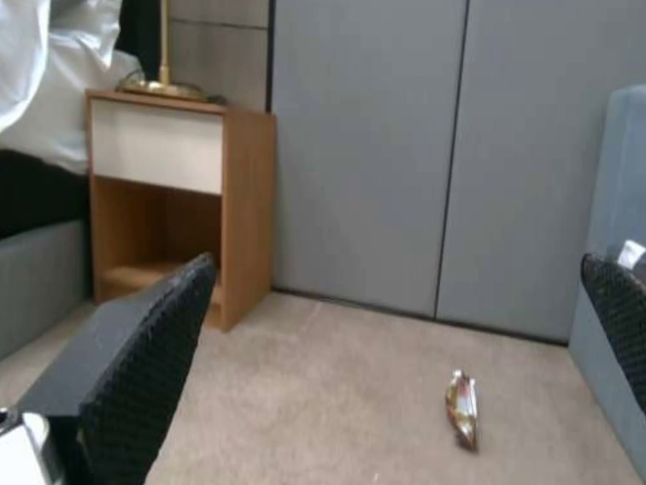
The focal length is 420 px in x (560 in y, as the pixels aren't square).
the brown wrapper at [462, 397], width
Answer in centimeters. To grasp the brown wrapper at [462, 397], the gripper must open about 6 cm.
